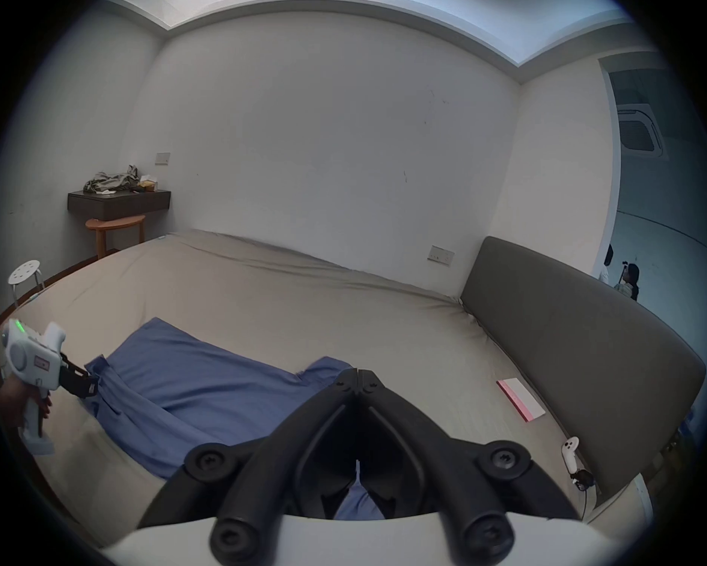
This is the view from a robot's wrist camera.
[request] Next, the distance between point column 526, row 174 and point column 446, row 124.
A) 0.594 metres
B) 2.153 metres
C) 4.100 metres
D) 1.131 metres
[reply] A)
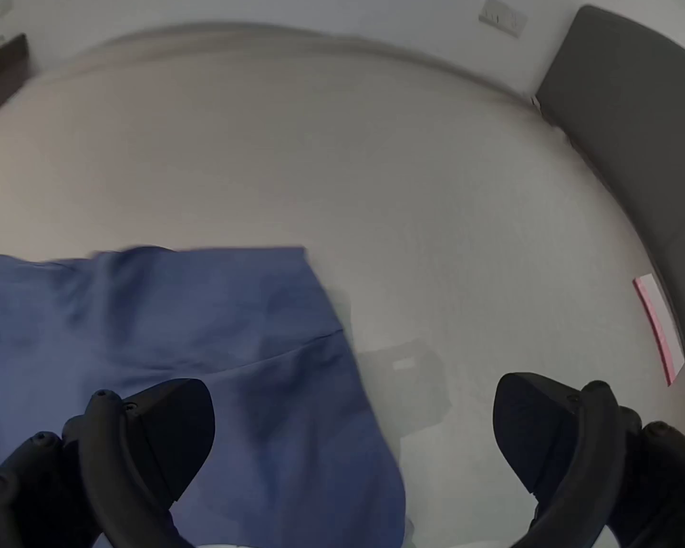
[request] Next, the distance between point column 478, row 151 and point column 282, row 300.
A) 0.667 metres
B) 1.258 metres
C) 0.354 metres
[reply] C)
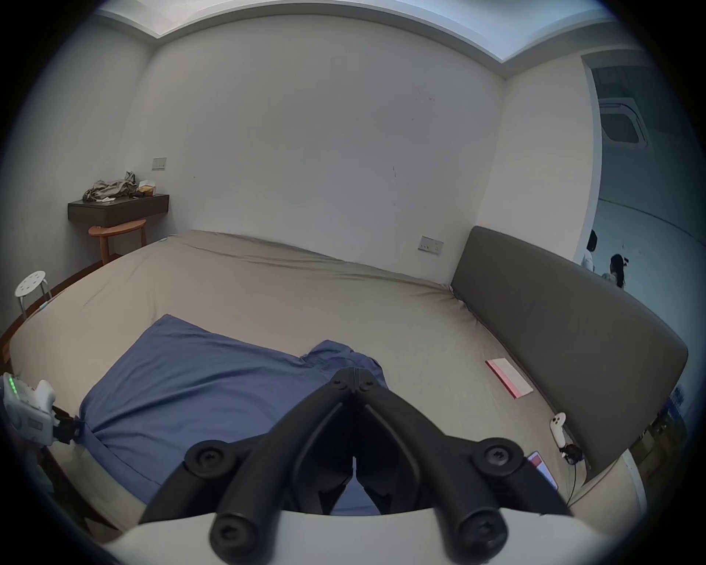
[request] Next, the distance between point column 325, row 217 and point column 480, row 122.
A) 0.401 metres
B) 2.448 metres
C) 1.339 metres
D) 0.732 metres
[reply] C)
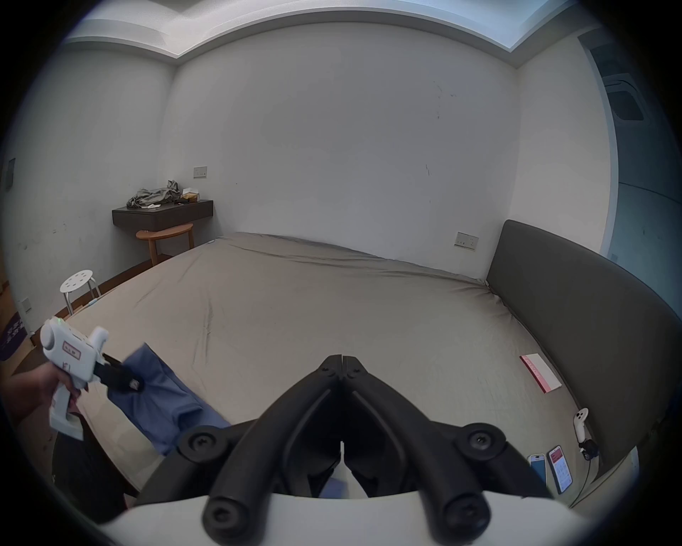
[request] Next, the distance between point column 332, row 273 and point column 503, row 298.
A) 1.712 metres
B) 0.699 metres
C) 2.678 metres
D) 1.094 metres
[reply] D)
